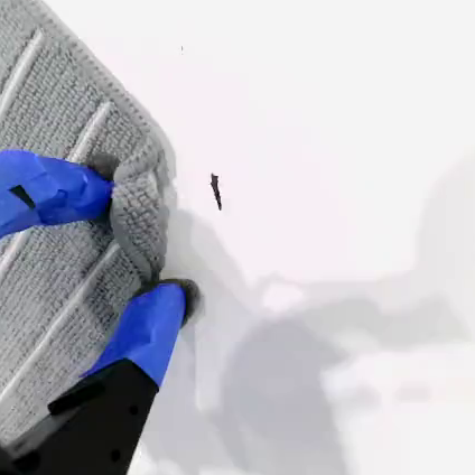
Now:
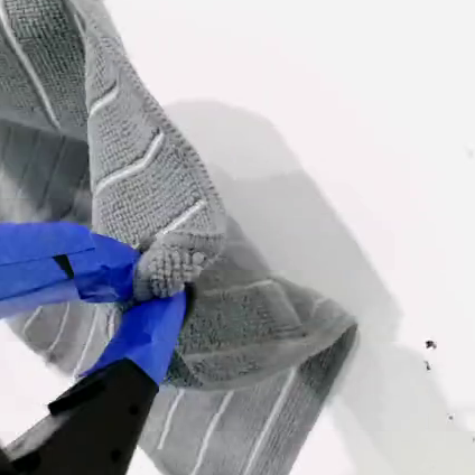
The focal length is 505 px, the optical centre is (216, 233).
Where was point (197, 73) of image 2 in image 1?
out of view
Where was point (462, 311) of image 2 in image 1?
hidden
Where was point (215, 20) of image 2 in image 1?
out of view
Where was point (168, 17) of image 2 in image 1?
out of view
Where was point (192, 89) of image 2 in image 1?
out of view
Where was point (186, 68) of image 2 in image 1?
out of view
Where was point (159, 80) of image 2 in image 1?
out of view
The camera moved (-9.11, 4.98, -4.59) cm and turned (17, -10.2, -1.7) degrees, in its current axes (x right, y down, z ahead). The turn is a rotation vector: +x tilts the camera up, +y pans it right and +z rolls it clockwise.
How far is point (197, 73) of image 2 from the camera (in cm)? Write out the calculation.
In image 1: out of view, so can't triangulate
Depth by eye ≈ 24.7 cm
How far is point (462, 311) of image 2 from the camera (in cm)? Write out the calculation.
In image 1: hidden, so can't triangulate
Depth by eye ≈ 19.1 cm
